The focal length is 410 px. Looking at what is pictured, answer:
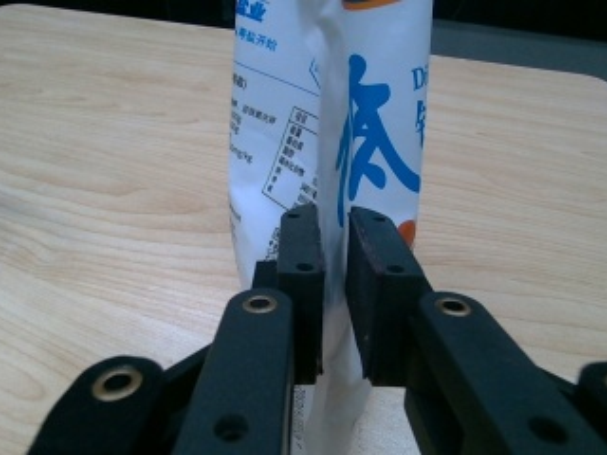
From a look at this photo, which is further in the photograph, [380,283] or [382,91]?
[382,91]

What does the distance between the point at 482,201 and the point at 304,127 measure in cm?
18.8

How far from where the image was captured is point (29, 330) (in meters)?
0.18

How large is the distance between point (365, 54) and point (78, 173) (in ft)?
0.79

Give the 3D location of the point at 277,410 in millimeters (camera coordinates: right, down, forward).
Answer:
(-3, 22, 50)

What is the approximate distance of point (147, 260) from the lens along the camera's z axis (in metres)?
0.22

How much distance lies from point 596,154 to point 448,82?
15.0 cm

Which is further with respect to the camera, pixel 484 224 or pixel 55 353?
pixel 484 224

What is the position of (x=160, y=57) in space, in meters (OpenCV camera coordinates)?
(-0.156, -0.185, 0.447)

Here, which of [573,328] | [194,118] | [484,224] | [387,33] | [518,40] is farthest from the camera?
[518,40]

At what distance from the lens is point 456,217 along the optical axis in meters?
0.25

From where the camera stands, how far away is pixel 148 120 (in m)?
0.34

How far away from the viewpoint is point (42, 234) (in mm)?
233

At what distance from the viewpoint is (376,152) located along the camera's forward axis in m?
0.12

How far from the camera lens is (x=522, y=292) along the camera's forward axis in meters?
0.20

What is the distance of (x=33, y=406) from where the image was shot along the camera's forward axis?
0.16 m

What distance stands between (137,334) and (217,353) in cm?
14.2

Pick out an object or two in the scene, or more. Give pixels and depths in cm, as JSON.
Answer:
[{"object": "pouch", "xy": [344, 114], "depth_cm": 9.7}]
